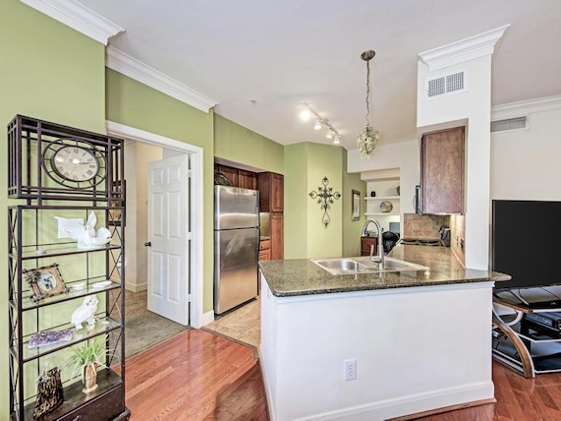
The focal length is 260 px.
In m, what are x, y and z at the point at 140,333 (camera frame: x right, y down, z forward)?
(-1.51, 1.33, 2.79)

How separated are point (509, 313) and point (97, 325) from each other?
3917mm

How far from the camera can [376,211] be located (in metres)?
6.23

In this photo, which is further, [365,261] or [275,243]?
[275,243]

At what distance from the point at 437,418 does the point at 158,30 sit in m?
3.22

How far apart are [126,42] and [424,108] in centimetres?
240

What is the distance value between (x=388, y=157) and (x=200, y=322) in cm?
410

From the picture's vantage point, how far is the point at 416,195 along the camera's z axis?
428cm

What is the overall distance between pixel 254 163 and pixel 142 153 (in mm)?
1943

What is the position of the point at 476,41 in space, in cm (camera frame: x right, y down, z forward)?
(142, -122, 182)

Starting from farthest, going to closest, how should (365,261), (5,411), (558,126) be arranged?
(558,126), (365,261), (5,411)

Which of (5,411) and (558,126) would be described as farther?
(558,126)

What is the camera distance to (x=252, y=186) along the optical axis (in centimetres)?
468

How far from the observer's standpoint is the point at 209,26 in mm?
1779

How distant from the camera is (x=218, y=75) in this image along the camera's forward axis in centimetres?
241

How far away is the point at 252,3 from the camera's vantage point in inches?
61.8

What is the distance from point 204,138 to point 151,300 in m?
2.20

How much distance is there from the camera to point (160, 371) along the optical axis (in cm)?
216

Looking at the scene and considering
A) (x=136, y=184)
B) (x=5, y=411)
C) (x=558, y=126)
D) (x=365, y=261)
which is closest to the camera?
(x=5, y=411)

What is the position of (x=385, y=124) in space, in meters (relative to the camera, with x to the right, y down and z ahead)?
(1.52, -1.24, 3.68)

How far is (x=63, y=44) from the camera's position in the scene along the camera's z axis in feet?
5.47

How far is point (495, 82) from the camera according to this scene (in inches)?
98.3

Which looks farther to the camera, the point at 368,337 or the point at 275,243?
the point at 275,243
